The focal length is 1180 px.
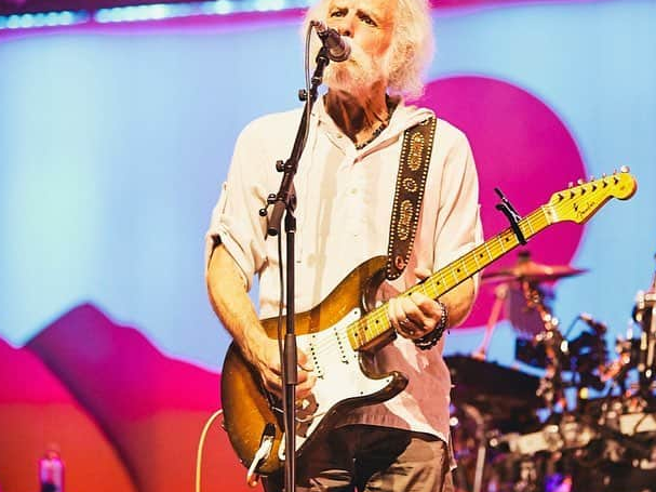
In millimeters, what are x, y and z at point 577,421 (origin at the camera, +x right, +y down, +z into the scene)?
(1352, 948, 6406)

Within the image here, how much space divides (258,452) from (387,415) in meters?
0.39

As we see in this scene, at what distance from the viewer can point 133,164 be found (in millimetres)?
8124

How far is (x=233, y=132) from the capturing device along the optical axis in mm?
8000

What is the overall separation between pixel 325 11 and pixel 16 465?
5041 mm

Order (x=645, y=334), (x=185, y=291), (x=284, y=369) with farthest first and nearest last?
1. (x=185, y=291)
2. (x=645, y=334)
3. (x=284, y=369)

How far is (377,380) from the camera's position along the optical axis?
340 cm

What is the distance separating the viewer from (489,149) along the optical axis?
7.68 m

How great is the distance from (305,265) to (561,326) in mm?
4140

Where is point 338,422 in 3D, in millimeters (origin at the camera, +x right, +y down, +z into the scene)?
(32, 508, 3438)

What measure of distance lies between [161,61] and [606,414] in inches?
152

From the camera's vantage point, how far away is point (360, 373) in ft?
11.3

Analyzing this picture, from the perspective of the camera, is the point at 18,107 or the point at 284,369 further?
the point at 18,107

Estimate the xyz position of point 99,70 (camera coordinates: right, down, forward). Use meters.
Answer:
(-1.58, -1.22, 8.25)

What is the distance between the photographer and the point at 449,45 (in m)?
7.80

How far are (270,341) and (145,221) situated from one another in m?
4.75

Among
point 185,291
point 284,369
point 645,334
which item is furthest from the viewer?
point 185,291

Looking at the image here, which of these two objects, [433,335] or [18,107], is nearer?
[433,335]

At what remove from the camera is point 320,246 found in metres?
3.64

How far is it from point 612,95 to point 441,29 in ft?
3.95

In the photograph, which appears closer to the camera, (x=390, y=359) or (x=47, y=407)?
(x=390, y=359)

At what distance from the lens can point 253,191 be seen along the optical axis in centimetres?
374

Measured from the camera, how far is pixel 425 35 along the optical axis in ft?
13.2
